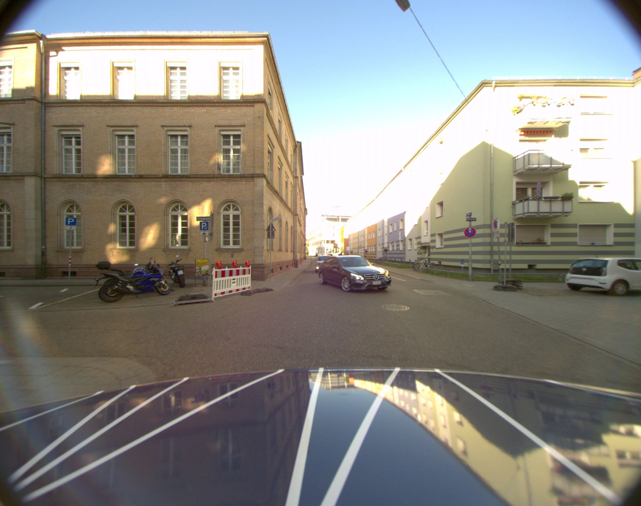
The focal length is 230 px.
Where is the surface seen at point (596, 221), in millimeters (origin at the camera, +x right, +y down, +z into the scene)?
(17306, -2165, 14164)

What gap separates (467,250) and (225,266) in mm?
16083

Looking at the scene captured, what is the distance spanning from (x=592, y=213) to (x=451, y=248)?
26.3ft

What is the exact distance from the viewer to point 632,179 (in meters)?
14.1

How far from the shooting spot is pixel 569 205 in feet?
42.9

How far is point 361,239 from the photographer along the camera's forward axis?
56.5 meters

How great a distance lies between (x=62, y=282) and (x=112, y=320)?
11228 mm

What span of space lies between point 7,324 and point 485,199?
819 inches

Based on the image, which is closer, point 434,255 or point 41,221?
point 41,221

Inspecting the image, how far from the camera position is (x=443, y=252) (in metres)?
19.1

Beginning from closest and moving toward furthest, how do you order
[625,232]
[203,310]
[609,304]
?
1. [203,310]
2. [609,304]
3. [625,232]

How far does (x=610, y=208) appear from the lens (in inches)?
558

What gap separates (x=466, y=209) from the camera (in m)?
16.0

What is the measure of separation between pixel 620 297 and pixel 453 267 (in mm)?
9575

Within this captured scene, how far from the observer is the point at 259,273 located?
41.1 feet

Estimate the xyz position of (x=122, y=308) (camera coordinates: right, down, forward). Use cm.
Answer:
(-627, 167, 708)

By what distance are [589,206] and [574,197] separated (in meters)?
1.12

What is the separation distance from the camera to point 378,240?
41.8 meters

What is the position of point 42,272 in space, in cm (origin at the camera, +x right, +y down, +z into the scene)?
(-1556, 94, 1256)

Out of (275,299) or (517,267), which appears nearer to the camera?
(275,299)

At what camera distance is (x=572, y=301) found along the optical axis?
800cm

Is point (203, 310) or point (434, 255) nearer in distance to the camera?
point (203, 310)

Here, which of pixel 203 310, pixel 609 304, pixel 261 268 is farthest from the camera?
pixel 261 268
